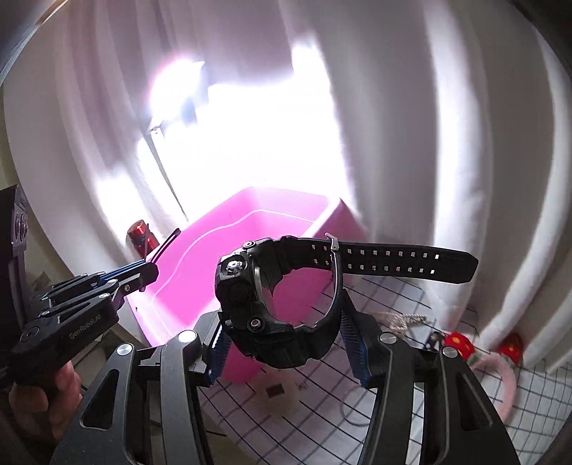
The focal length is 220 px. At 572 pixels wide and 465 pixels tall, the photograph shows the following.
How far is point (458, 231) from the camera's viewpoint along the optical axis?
7.77 inches

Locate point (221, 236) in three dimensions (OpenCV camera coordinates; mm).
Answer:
(-137, -15, 447)

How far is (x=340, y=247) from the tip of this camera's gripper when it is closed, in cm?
4.7

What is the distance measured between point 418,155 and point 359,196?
0.10 metres

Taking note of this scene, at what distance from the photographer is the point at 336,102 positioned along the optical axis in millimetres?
227

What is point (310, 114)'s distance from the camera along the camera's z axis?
0.888 feet

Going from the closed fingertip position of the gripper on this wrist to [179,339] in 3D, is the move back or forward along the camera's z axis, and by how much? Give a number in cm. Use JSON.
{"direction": "back", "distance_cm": 5.8}

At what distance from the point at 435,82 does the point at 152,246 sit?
64.8 centimetres

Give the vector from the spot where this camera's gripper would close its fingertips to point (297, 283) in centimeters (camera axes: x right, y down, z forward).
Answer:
(1.3, 2.0, 18.7)

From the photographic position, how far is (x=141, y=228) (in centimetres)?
47.9

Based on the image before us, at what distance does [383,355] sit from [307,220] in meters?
0.35

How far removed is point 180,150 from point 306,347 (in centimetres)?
60.8

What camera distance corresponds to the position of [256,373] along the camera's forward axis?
318 mm

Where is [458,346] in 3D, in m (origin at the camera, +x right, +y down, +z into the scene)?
(0.253, 0.152, 0.230)

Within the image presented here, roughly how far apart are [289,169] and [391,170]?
21.7cm

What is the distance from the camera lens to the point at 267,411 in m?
0.26

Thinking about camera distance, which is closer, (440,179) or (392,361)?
(392,361)

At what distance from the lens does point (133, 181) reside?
50.4 centimetres

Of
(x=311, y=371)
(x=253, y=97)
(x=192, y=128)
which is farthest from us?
(x=192, y=128)

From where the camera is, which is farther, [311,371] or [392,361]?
[311,371]

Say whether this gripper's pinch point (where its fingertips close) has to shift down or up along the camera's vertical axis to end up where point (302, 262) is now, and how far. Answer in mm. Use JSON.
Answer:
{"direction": "up", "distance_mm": 27}

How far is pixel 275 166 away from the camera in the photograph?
44.8 centimetres

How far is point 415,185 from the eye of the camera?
0.906 feet

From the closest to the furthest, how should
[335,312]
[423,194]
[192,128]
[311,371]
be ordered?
[335,312]
[423,194]
[311,371]
[192,128]

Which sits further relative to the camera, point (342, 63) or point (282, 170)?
point (282, 170)

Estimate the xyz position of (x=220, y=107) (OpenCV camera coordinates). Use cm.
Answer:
(-13.2, -26.8, 36.3)

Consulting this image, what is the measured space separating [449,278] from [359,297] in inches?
11.87
